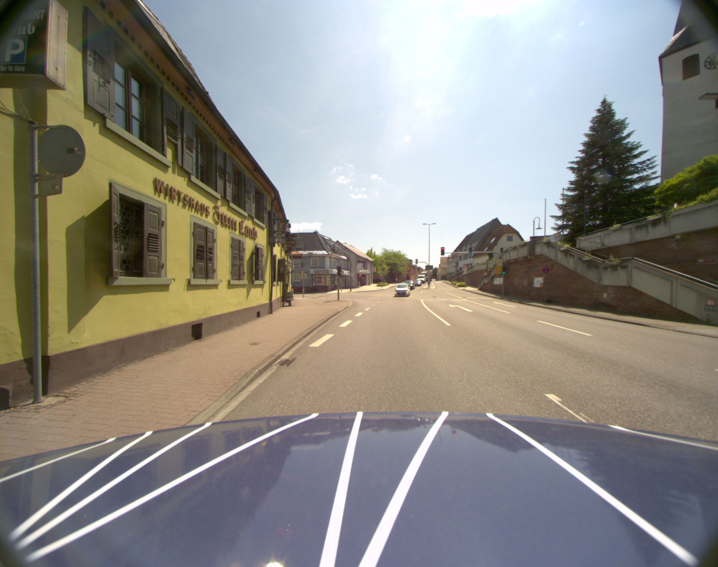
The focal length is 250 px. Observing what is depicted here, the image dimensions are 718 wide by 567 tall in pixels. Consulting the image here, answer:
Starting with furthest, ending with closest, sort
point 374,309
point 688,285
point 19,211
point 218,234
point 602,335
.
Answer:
point 374,309 > point 688,285 > point 602,335 > point 218,234 > point 19,211

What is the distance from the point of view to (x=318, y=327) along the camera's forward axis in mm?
9421

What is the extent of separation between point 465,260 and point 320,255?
49785 mm

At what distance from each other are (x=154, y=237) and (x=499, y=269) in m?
32.8

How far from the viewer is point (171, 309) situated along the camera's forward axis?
5428 millimetres

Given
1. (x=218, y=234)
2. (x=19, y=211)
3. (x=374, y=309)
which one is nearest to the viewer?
(x=19, y=211)

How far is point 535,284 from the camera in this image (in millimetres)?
22898

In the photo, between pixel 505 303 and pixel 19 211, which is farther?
pixel 505 303

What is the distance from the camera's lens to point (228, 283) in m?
7.96

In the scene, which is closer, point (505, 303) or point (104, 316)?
point (104, 316)

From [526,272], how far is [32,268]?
29.9 m

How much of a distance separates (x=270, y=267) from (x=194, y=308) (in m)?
5.89

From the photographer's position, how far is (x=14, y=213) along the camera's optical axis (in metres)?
2.97

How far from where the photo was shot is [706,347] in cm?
689

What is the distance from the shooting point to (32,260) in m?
3.01

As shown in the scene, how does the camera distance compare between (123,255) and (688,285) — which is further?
(688,285)

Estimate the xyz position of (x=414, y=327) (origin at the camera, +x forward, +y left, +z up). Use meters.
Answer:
(9.68, -2.06, -1.57)

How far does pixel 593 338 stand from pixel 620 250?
47.0 ft

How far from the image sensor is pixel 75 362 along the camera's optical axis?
3.48 meters

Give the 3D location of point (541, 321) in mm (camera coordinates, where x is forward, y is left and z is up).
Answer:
(11334, -8121, -1576)

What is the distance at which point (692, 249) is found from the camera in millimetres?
12482

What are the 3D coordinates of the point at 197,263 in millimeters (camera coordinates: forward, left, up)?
(6271, 4046, 572)

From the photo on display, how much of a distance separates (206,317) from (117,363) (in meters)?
2.66
